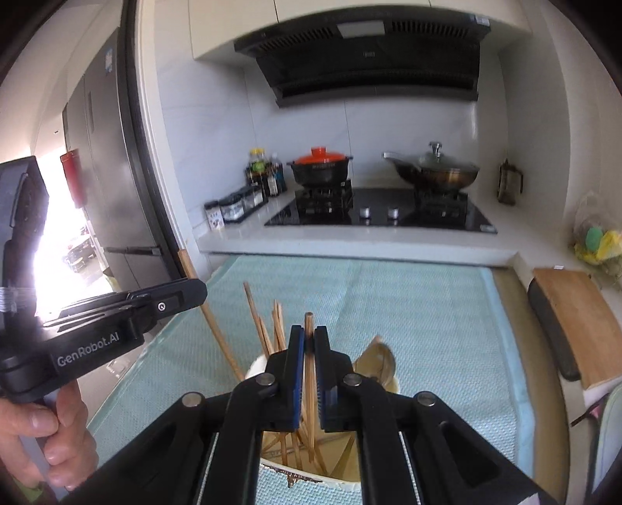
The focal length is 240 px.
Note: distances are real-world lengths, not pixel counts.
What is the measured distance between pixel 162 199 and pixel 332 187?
59.7 centimetres

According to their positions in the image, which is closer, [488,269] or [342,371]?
[342,371]

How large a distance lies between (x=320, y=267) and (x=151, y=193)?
62.3cm

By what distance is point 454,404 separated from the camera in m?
0.264

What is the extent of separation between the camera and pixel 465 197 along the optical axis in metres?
0.643

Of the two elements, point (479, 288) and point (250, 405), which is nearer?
point (250, 405)

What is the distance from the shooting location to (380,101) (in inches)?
32.17

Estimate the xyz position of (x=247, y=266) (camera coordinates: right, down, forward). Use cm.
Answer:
(-17.8, -0.7, 69.0)

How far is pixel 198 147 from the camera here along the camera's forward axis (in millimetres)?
749

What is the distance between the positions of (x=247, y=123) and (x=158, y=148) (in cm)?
57.3

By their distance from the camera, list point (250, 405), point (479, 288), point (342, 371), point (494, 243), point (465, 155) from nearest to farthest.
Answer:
point (250, 405) → point (342, 371) → point (479, 288) → point (494, 243) → point (465, 155)

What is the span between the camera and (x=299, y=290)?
0.561 metres

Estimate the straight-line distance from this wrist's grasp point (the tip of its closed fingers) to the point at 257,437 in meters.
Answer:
0.076

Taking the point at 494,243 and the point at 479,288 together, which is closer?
the point at 479,288

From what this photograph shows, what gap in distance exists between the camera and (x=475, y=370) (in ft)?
0.980

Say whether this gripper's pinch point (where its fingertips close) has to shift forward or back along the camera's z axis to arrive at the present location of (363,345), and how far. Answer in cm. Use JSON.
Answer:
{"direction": "forward", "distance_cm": 27.2}

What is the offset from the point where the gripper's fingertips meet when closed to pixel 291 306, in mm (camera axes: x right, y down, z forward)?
(-35, 45, 391)

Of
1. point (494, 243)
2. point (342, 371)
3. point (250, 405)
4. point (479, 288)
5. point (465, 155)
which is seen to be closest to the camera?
point (250, 405)

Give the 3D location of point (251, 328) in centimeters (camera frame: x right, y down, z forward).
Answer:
(-11.6, 12.4, 47.6)

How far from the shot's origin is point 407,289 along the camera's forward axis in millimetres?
500

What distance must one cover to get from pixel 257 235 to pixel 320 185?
0.293m

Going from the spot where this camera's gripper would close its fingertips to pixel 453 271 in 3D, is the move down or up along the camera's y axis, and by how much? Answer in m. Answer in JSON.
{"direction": "up", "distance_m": 0.030}

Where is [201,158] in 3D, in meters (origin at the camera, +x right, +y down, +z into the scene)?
(-0.401, -0.419, 0.776)

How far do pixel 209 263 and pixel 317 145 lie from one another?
0.724 metres

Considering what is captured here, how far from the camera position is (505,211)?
0.653 metres

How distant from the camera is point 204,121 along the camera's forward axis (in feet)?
2.445

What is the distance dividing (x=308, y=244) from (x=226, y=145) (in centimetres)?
63.2
